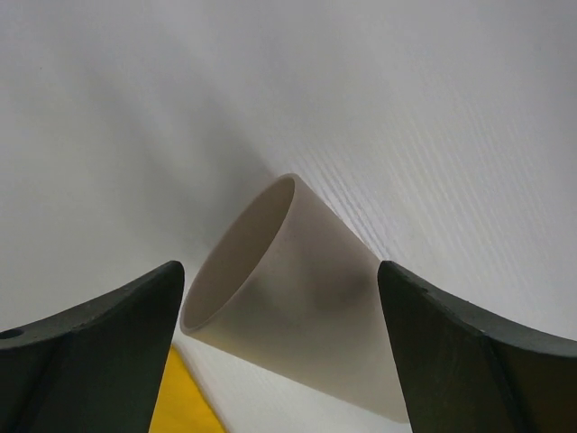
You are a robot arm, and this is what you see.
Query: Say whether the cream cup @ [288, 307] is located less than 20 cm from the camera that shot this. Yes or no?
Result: yes
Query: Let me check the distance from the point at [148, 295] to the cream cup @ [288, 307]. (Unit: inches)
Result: 1.8 in
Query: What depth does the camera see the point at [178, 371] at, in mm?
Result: 211 mm
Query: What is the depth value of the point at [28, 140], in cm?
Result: 18.2 cm
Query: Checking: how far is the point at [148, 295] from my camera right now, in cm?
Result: 11.1 cm
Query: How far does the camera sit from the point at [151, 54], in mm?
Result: 185 mm
